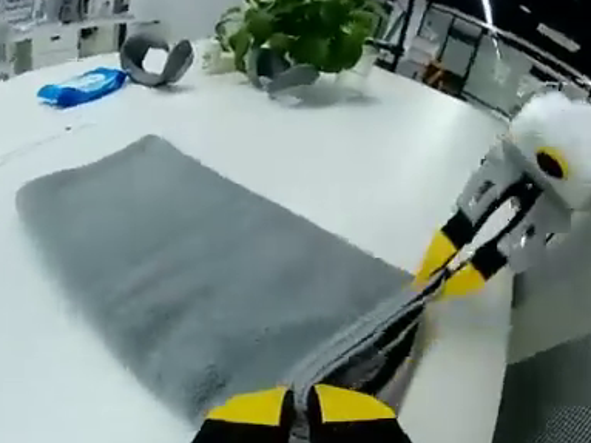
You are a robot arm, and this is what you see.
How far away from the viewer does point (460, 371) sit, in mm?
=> 199 mm
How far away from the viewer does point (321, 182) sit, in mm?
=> 382 mm
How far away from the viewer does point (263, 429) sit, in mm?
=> 75 mm
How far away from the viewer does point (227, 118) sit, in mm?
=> 495 mm
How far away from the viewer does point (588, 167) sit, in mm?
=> 129 mm
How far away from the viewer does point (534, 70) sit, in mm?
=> 4235 mm
